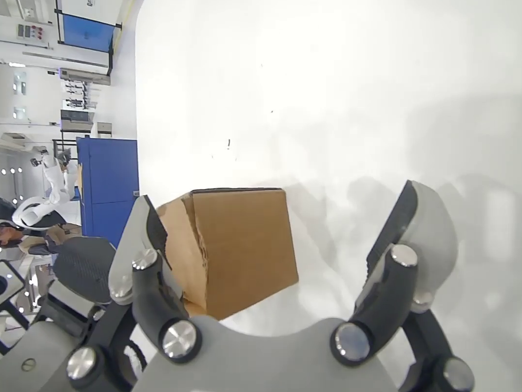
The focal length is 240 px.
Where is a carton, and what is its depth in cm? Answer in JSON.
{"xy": [240, 246], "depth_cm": 15.6}
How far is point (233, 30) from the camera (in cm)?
25.0
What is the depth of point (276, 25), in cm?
19.9
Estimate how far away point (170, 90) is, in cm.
41.7
